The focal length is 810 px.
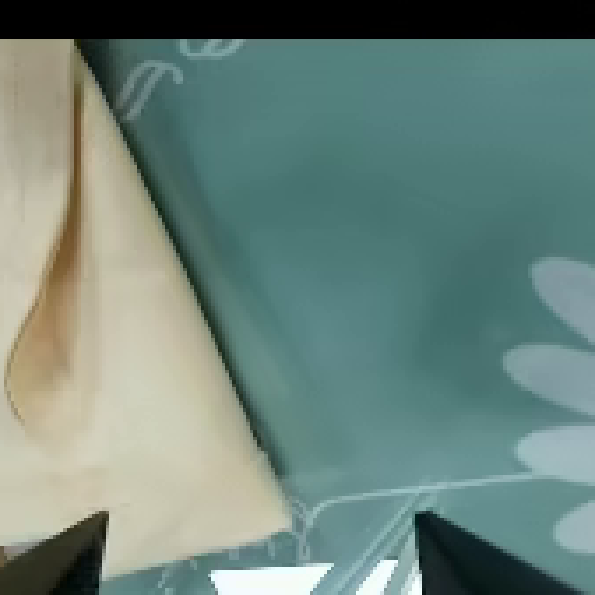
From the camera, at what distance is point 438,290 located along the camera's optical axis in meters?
0.185

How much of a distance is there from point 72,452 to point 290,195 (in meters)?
0.115

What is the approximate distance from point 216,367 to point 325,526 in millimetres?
57

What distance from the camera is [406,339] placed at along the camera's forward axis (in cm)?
19.4

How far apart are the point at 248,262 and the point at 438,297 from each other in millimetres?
52

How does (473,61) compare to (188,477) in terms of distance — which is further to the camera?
(188,477)

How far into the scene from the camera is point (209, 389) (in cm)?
22.3

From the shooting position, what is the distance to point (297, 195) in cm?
19.7

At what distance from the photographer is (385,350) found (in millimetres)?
199

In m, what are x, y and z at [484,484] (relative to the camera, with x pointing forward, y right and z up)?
(0.197, 0.046, -0.046)

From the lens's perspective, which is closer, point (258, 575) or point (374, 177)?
point (374, 177)

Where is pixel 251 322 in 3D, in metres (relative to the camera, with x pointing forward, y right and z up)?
(0.218, -0.012, -0.007)

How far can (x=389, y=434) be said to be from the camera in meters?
0.207

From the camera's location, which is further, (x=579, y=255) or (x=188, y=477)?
(x=188, y=477)

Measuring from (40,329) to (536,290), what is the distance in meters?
0.143

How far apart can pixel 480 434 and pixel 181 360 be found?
0.083m

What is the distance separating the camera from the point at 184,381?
224mm

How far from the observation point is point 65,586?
0.154 meters

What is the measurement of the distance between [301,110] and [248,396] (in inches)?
3.23

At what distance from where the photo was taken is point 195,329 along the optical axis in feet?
0.723

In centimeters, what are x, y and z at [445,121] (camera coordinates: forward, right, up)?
(17.2, 3.0, 3.6)
